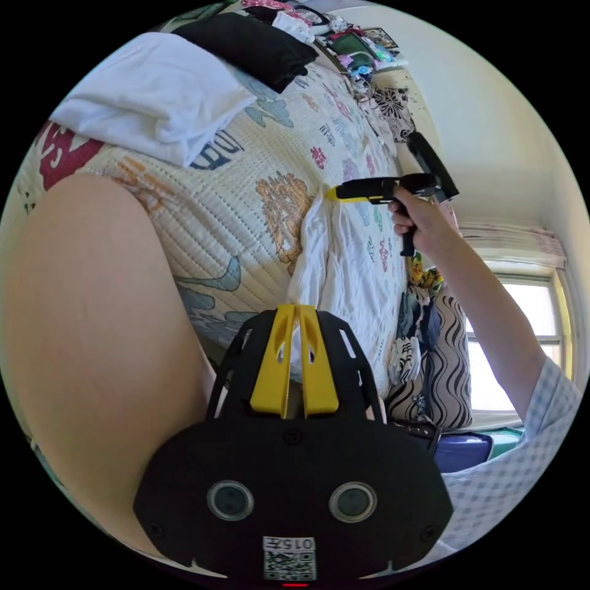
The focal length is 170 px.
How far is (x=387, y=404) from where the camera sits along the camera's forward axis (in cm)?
100.3

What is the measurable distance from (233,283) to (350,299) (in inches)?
10.73

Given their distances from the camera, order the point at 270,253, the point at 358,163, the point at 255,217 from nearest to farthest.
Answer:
the point at 255,217
the point at 270,253
the point at 358,163

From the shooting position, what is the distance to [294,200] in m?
0.24

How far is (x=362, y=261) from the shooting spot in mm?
425

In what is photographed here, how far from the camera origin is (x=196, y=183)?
0.355 ft

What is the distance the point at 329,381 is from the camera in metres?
0.07

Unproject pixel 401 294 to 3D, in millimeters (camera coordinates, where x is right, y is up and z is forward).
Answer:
(711, 50, 1052)

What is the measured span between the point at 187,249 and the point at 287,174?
19.7cm

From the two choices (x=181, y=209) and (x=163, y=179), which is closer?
(x=163, y=179)

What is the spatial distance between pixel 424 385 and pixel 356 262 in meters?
1.23

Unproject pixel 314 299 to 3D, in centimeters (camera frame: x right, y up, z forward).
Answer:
(2.8, 0.3, 25.9)

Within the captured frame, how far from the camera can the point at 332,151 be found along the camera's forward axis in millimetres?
320

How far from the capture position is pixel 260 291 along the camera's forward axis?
0.20 meters

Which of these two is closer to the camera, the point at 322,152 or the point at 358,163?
the point at 322,152

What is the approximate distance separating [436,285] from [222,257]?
1.84 meters

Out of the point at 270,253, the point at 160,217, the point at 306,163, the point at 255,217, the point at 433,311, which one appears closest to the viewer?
the point at 160,217

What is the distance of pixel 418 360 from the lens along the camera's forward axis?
0.79 meters

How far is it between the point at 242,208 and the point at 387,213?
2.628ft

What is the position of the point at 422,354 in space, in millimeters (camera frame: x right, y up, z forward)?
(968, -411, 1084)

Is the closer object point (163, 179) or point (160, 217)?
point (163, 179)

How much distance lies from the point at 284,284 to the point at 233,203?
114 mm

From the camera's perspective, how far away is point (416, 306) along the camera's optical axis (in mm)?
1042
